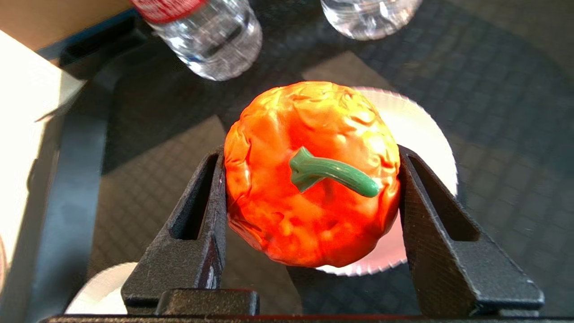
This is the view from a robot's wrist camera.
depth from camera for pixel (346, 251)
Measure in centimeters. Return JSON.

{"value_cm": 9.6}

Work out how far the tangerine located at (309, 175) is from the camera's viewpoint. Measure in centimeters. Return JSON.

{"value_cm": 9.3}

Say the depth of pixel (432, 190). Measure in centimeters. Return JSON.

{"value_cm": 9.7}

Say whether pixel (440, 263) is located less than 4 cm from the camera that shot this. Return JSON.

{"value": false}

I'd like the distance from the camera to pixel (327, 205). Measure in centimeters. Return JSON.

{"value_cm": 9.5}

